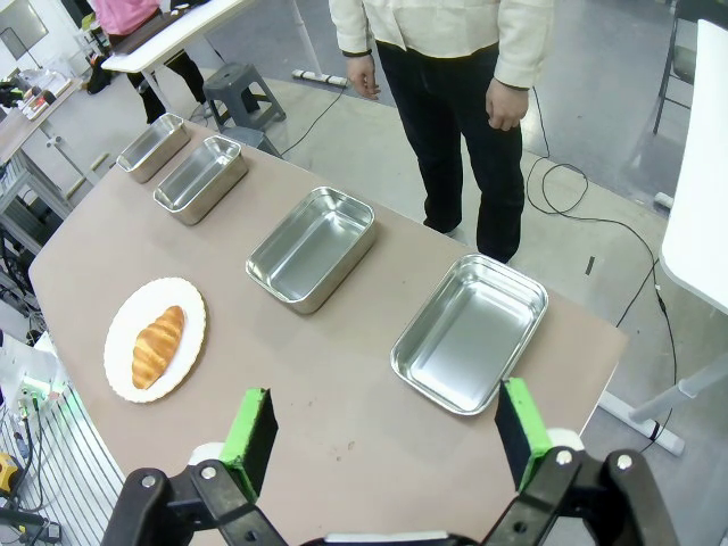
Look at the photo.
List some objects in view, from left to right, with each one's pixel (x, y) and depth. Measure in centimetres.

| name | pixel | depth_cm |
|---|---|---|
| white plate | [151, 299] | 66.0 |
| croissant | [156, 346] | 56.6 |
| white table | [163, 46] | 134.9 |
| rectangular metal tray | [167, 134] | 94.4 |
| rectangular metal tray | [192, 190] | 78.4 |
| gray plastic stool | [230, 84] | 198.9 |
| gray plastic stool | [257, 139] | 157.5 |
| rectangular metal tray | [325, 236] | 64.3 |
| white table | [357, 447] | 47.0 |
| rectangular metal tray | [474, 328] | 51.5 |

